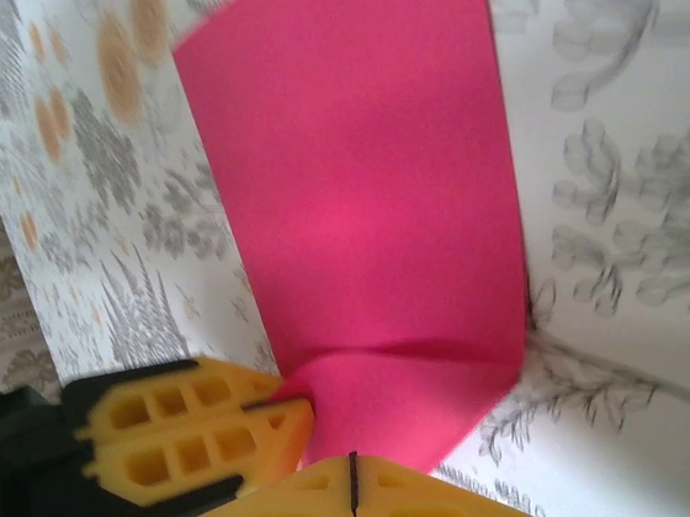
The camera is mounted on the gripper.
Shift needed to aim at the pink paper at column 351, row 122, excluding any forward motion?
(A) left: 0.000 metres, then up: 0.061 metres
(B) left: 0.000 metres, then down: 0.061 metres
(A) left: 0.000 metres, then up: 0.061 metres
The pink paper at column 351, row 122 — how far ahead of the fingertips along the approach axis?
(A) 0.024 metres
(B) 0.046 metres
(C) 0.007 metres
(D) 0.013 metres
(B) 0.046 metres
